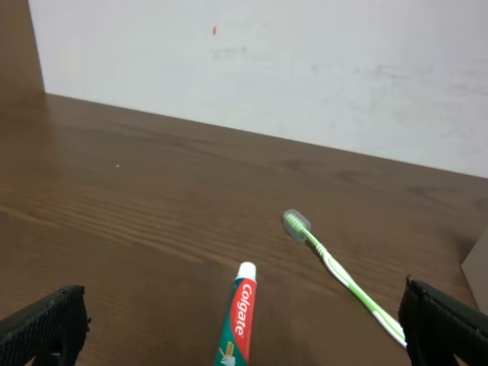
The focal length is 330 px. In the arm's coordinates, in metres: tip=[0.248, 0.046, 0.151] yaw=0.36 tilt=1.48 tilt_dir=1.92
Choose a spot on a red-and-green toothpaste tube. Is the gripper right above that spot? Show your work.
Red-and-green toothpaste tube: pixel (233, 351)
Spot straight below the gripper: below the picture
Gap right in the picture ≈ 0.017 m
Gap up in the picture ≈ 0.075 m
Picture right, in the arm's axes = (cos(yaw), sin(yaw)) = (cos(0.36), sin(0.36)) = (0.936, 0.352)
Picture up, in the arm's axes = (-sin(yaw), cos(yaw)) = (-0.352, 0.936)
Move = gap right × picture right + gap up × picture up = 0.017 × (0.936, 0.352) + 0.075 × (-0.352, 0.936) = (-0.010, 0.076) m
New position = tip + move = (0.248, 0.046) + (-0.010, 0.076) = (0.238, 0.122) m
Distance to move = √((-0.010)² + 0.076²) = 0.077 m
Lined up (within 0.02 m)? 0.077 ≥ 0.02, so no
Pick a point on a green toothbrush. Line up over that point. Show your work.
Green toothbrush: pixel (297, 224)
Spot straight below the gripper: below the picture
Gap right in the picture ≈ 0.086 m
Gap up in the picture ≈ 0.226 m
Picture right, in the arm's axes = (cos(yaw), sin(yaw)) = (cos(0.36), sin(0.36)) = (0.936, 0.352)
Picture up, in the arm's axes = (-sin(yaw), cos(yaw)) = (-0.352, 0.936)
Move = gap right × picture right + gap up × picture up = 0.086 × (0.936, 0.352) + 0.226 × (-0.352, 0.936) = (0.001, 0.242) m
New position = tip + move = (0.248, 0.046) + (0.001, 0.242) = (0.249, 0.288) m
Distance to move = √(0.001² + 0.242²) = 0.242 m
Lined up before the move (within 0.02 m)? 0.242 ≥ 0.02, so no
